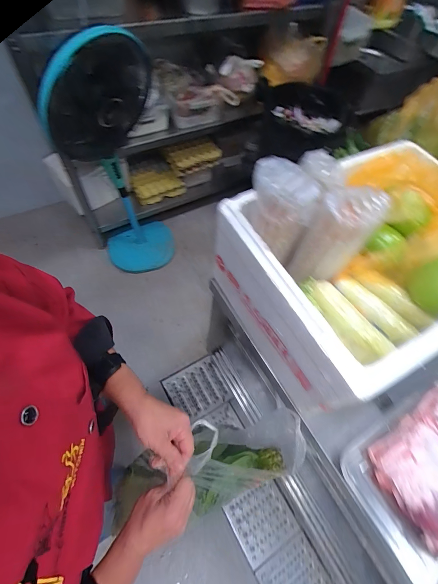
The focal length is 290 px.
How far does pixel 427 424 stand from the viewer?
64.3cm

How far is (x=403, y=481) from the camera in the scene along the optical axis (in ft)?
1.874

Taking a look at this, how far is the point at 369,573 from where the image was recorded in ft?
3.212

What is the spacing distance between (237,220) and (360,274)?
0.985ft

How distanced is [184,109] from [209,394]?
1421 millimetres

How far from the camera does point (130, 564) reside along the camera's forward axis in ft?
1.214

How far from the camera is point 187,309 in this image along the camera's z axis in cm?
178.6

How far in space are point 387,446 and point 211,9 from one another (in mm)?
1491

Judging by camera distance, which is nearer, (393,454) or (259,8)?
(393,454)

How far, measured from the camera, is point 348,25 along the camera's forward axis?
1.493 metres

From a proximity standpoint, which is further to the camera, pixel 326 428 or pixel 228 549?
pixel 228 549

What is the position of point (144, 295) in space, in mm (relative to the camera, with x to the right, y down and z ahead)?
(-461, 24, 1790)

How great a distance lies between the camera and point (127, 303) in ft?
5.801

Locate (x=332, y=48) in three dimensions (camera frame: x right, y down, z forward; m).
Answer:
(0.599, -1.288, 1.522)

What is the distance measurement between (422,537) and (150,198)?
5.939ft

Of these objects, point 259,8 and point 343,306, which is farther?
point 259,8

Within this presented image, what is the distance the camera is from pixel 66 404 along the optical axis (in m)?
0.255

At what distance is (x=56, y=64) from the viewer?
0.832 m

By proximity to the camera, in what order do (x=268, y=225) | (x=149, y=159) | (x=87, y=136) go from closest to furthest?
(x=268, y=225) → (x=87, y=136) → (x=149, y=159)

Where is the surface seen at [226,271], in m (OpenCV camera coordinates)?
(0.018, -0.049, 0.707)

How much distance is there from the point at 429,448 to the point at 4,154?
6.032ft

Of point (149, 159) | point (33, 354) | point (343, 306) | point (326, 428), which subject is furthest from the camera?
point (149, 159)

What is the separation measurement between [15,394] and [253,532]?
54.81 inches
